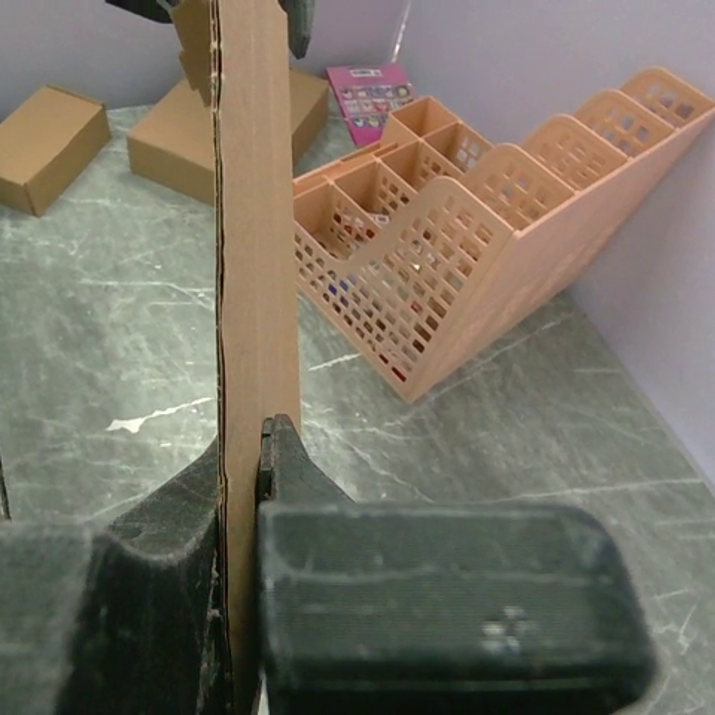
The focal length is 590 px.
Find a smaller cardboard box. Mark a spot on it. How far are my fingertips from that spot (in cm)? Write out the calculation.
Where the fingertips would meet: pixel (274, 419), depth ≈ 14.9 cm
Smaller cardboard box: pixel (32, 157), depth ≈ 72.4 cm
Forward = object depth - fingertip depth = 72.4 - 14.9 = 57.5 cm
Right of the fingertips ≈ -31.4 cm
Down from the fingertips ≈ -26.1 cm
Distance = sqrt(forward^2 + right^2 + down^2) = sqrt(57.5^2 + (-31.4)^2 + (-26.1)^2) = 70.5 cm
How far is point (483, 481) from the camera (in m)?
0.620
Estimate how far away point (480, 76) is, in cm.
85.1
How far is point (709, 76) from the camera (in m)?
0.566
